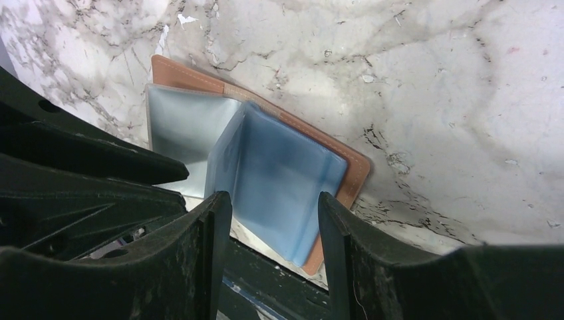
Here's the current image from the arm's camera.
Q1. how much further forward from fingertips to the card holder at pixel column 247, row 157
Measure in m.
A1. 0.045

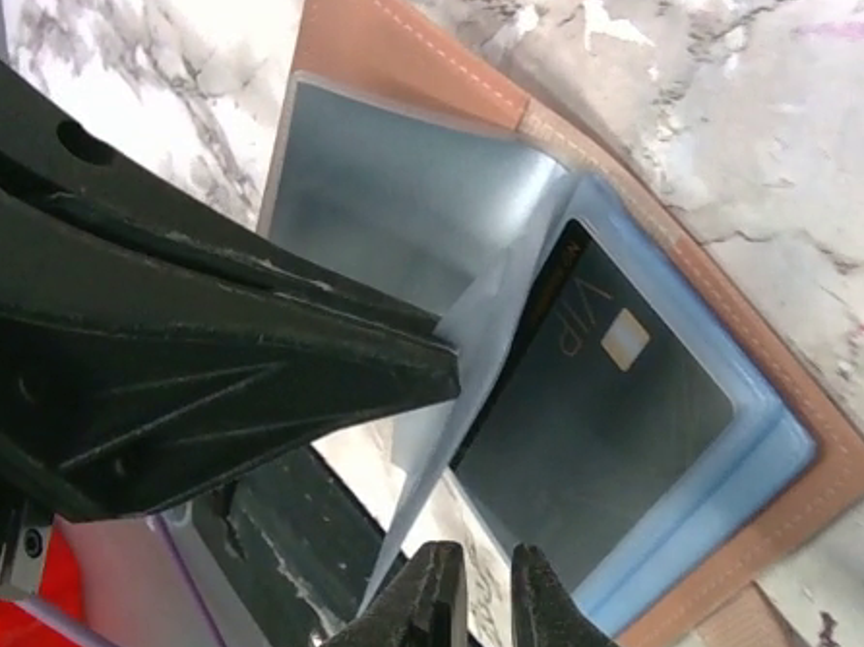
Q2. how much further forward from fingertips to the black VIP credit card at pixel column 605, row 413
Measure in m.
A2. 0.043

